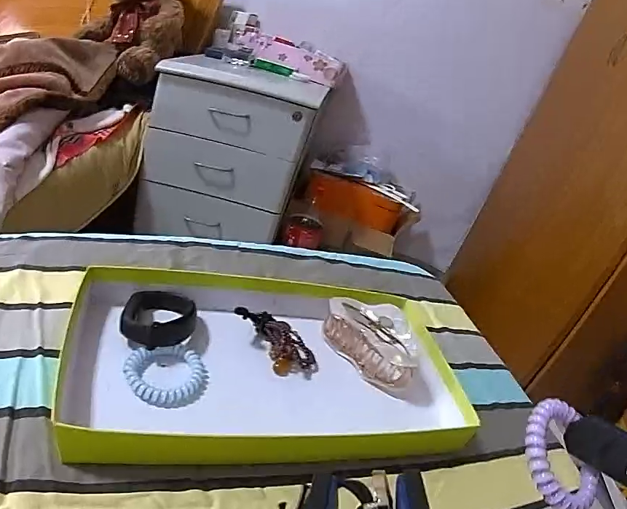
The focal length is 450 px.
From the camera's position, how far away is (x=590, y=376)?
78.9 cm

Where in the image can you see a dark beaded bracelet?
(280,346)

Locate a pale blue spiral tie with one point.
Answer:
(165, 375)

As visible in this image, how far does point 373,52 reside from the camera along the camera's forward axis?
1351 millimetres

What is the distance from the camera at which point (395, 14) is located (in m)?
1.292

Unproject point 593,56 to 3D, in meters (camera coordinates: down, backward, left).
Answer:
(-0.606, -0.982, -0.726)

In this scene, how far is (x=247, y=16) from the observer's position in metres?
1.300

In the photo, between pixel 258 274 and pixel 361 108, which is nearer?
pixel 258 274

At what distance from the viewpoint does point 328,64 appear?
48.63 inches

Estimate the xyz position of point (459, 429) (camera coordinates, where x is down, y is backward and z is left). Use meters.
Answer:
(0.118, -0.278, -0.100)

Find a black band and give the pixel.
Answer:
[158, 317]

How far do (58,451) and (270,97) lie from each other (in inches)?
35.86

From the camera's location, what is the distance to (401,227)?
137.2 centimetres

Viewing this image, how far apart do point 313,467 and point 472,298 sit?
3.754ft

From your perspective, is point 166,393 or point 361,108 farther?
point 361,108

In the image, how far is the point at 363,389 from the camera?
0.329m

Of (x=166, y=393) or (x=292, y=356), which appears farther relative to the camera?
(x=292, y=356)

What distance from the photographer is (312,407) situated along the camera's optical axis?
0.973 ft

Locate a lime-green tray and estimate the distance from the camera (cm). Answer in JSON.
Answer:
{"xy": [262, 446], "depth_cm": 23.1}

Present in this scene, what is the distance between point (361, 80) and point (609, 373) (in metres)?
1.123

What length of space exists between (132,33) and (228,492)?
3.899 feet
